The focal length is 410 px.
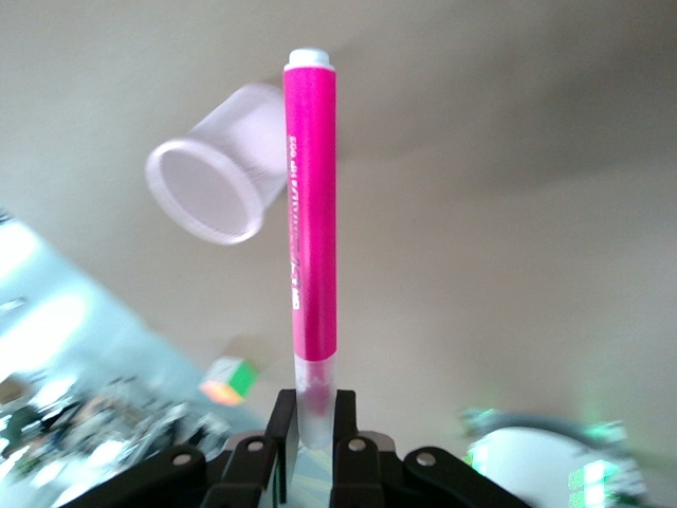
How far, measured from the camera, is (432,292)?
0.432 m

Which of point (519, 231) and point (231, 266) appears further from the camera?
point (231, 266)

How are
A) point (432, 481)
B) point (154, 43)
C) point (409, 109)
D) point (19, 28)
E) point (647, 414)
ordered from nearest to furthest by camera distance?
point (432, 481)
point (409, 109)
point (154, 43)
point (19, 28)
point (647, 414)

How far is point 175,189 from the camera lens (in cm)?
32.1

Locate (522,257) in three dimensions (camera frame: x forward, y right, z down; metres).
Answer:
(0.356, 0.157, -0.001)

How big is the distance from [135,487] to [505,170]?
11.56 inches

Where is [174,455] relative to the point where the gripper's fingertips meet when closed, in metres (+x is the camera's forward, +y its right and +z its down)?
(-0.055, -0.035, -0.009)

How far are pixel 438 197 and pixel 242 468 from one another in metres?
0.281

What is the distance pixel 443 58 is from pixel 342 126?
95mm

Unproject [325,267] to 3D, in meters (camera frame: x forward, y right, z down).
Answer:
(0.122, -0.005, 0.003)

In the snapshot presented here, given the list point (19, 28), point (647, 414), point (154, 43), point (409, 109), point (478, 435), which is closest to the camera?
point (409, 109)

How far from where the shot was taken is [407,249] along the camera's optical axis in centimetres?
39.9

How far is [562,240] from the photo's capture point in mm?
329

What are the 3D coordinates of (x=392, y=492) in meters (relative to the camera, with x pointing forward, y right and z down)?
(0.106, 0.013, 0.061)

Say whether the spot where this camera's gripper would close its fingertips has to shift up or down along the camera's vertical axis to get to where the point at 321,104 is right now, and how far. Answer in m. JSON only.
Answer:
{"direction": "up", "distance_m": 0.102}

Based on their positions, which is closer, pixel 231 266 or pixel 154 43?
pixel 154 43

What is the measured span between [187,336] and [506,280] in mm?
619

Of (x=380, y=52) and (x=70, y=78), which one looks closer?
(x=380, y=52)

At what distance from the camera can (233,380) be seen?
2.406ft

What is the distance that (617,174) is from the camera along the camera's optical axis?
0.275 meters

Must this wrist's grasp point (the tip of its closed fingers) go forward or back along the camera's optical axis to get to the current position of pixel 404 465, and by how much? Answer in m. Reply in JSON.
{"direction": "back", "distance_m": 0.053}

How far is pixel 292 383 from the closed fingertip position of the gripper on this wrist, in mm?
629

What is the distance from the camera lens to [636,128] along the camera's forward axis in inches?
9.92

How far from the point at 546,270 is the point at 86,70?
460 millimetres

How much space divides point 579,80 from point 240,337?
1.968ft

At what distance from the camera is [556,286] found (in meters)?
0.365

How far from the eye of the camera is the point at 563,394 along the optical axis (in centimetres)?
47.8
